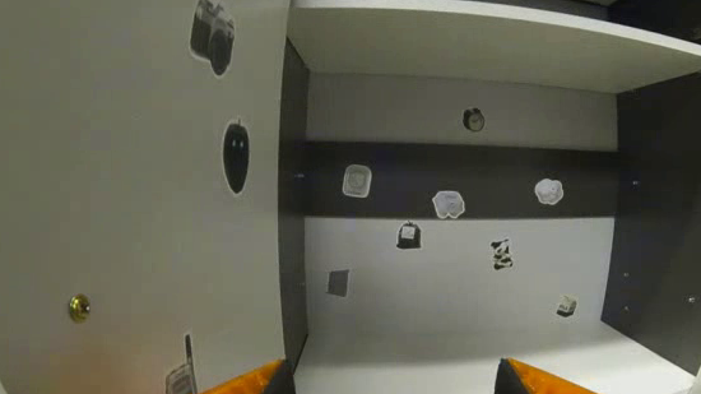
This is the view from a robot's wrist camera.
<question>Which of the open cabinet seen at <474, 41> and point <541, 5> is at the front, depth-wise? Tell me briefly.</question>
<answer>It looks like the open cabinet seen at <474, 41> is nearer.</answer>
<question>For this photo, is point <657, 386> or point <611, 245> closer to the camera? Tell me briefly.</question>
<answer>Point <657, 386>, I think.</answer>
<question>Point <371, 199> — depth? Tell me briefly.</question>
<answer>Estimated at 59.9 cm.</answer>
